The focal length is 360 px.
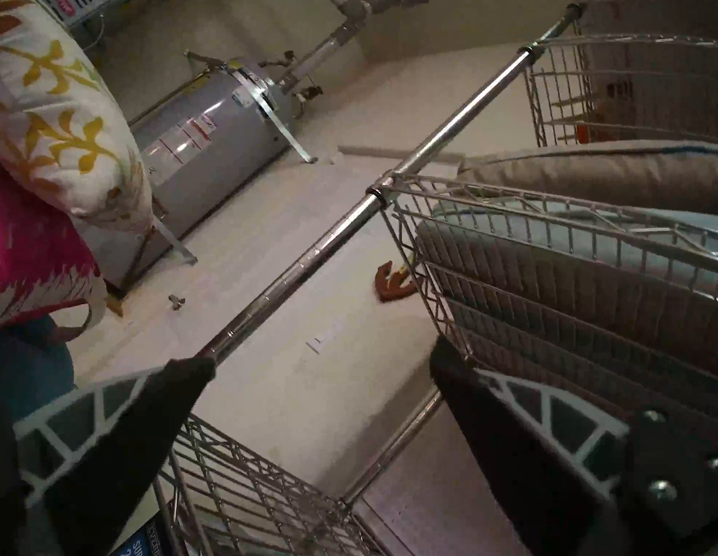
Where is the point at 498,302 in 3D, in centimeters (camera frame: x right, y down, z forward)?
(18.0, 3.1, 45.9)

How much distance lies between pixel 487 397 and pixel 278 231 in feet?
5.308

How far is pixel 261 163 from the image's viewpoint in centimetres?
211.0

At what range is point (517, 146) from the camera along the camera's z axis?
4.121ft

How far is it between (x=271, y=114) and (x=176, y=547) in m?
2.049

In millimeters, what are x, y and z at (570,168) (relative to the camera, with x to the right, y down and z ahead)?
(234, -119, 376)

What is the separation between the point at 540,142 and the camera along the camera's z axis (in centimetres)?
66.3

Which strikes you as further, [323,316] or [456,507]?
[323,316]

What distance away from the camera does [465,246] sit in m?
0.425

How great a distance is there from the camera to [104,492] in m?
0.058

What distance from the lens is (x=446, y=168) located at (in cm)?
139.8

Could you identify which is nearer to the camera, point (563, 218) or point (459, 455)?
point (563, 218)

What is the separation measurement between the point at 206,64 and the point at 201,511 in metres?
2.493

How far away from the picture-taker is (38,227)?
0.811ft

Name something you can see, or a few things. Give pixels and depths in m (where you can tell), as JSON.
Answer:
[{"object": "grey water heater", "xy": [204, 152]}, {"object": "chrome post", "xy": [364, 207], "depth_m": 0.410}]

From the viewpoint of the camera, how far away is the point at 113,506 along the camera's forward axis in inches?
2.39

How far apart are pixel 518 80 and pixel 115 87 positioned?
2.210 m

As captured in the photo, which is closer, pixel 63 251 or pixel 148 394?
pixel 148 394
